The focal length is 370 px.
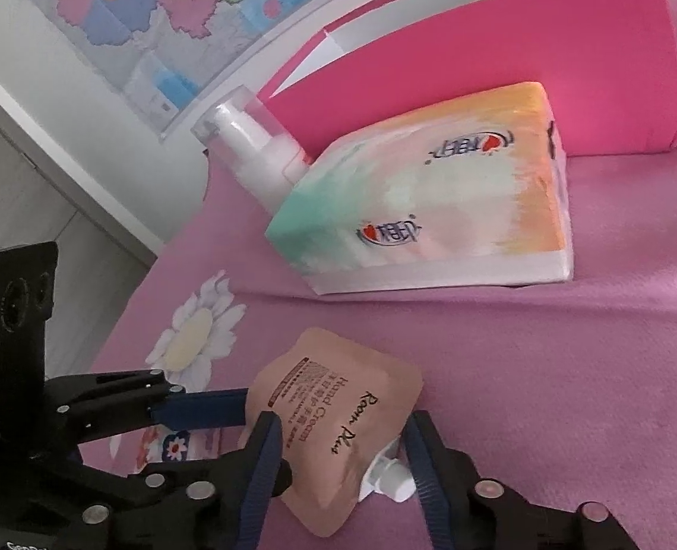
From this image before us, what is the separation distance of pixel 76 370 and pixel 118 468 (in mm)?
1237

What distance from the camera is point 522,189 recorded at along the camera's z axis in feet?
0.311

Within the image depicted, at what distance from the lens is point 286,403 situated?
140 mm

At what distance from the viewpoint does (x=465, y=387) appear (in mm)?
119

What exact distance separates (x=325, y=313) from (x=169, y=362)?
0.168 metres

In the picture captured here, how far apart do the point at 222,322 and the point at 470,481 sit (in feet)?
0.725

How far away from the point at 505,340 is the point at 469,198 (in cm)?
5.3

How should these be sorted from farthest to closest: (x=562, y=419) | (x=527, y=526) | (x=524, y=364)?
(x=524, y=364) → (x=562, y=419) → (x=527, y=526)

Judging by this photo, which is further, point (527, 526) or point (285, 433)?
point (285, 433)

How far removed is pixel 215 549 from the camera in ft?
0.178

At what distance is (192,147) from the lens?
72.5cm

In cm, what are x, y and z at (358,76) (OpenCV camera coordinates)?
(1.0, -10.9, 17.8)

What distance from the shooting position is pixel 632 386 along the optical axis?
81mm

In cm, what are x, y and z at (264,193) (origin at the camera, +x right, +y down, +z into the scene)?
(-4.5, -5.0, 21.7)

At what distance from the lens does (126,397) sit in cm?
14.7

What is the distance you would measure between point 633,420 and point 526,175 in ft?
0.259

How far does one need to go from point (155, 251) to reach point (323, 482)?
1.488m

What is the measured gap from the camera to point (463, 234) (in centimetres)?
11.9

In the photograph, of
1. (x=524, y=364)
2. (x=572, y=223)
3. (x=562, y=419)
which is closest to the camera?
(x=562, y=419)

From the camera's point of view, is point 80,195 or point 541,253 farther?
point 80,195

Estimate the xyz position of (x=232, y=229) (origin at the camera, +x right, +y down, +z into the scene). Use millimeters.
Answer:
(-111, -50, 374)

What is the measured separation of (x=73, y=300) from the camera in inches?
44.35

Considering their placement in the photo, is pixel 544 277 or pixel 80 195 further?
pixel 80 195
